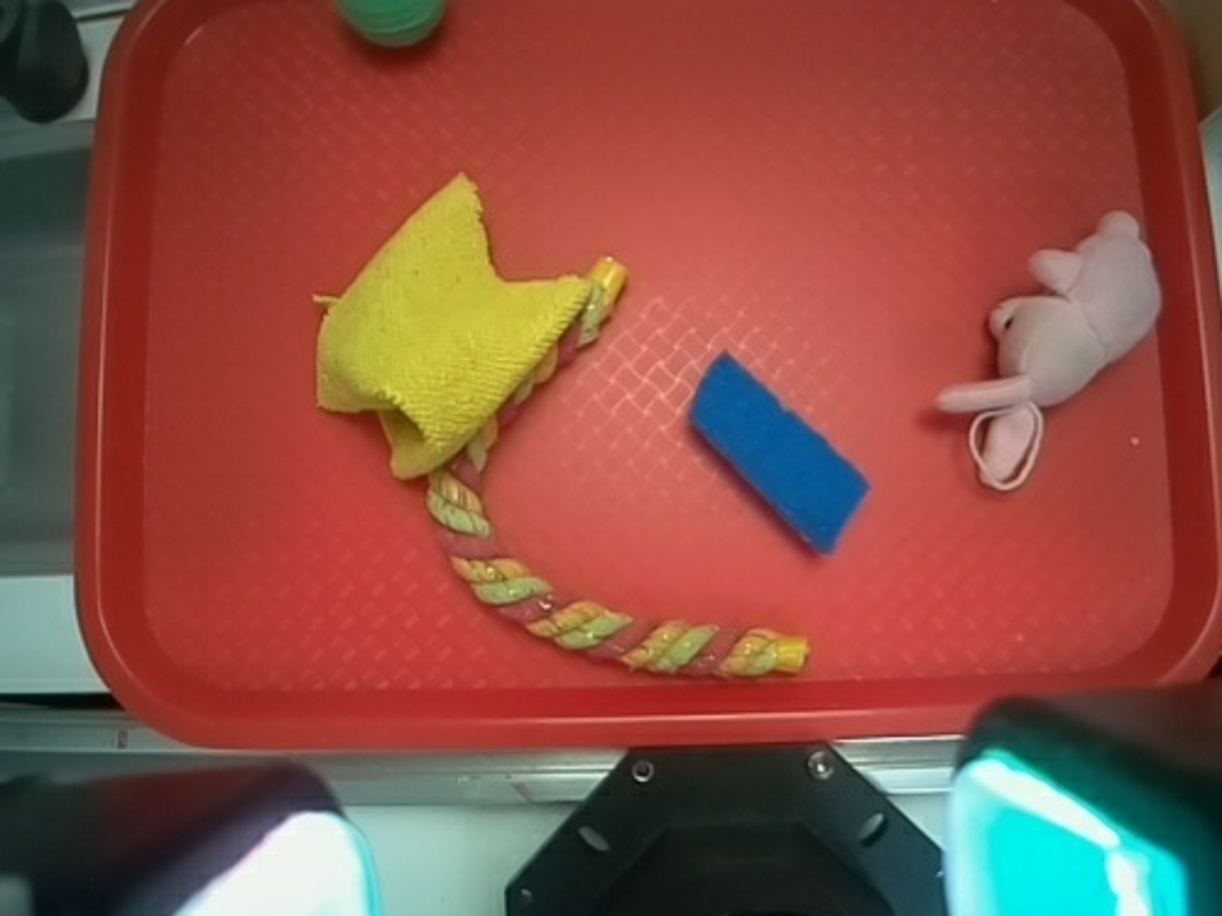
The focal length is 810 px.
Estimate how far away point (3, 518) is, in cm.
28.0
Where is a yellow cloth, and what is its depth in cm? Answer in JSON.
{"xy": [444, 324], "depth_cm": 25.1}
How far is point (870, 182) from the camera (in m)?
0.293
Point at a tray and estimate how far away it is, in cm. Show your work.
Location: (662, 699)
Opposite edges: (84, 342), (1220, 342)
Size in the image = 1220 - 84 = 1136 px
Actual size ~ 39.9 cm
Depth = focal length * actual size / size in the image = 810 * 39.9 / 1136 = 28.4 cm
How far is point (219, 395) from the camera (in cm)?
28.1
